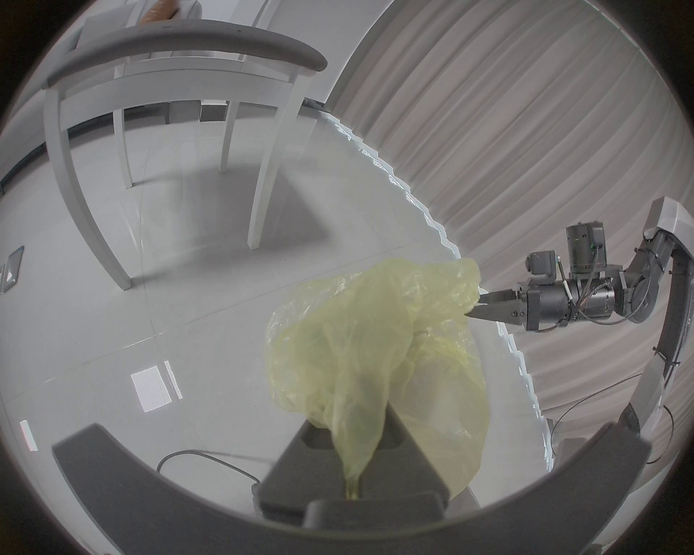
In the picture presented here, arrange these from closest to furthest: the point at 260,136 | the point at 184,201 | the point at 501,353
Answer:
the point at 184,201
the point at 260,136
the point at 501,353

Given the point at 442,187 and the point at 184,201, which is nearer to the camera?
the point at 184,201

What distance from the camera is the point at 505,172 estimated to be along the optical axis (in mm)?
844

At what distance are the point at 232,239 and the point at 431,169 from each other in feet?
4.289

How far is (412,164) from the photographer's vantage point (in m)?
1.213

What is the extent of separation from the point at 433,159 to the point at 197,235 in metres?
1.431

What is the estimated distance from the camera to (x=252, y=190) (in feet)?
1.896

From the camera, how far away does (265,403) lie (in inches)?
12.48

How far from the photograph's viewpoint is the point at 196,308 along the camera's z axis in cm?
33.5

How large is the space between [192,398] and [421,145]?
5.420 ft

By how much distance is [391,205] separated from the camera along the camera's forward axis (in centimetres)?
105.2

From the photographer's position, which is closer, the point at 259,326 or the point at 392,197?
the point at 259,326

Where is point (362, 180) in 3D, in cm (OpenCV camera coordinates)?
(9.0, -59.0, 104.2)

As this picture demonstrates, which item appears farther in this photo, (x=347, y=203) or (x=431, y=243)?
(x=431, y=243)

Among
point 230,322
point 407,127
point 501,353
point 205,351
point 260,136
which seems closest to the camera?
point 205,351

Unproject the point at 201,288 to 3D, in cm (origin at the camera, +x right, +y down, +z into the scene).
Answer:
(-33.2, 2.3, 35.9)

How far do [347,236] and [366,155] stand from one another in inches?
42.52

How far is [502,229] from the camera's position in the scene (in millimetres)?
922

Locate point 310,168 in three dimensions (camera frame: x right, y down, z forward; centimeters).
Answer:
(-18.1, -54.2, 82.8)

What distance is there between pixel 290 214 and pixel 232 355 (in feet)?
1.542

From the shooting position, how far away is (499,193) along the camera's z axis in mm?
876

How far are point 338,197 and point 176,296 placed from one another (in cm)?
70.9

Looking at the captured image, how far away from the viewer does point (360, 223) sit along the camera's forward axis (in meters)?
0.784
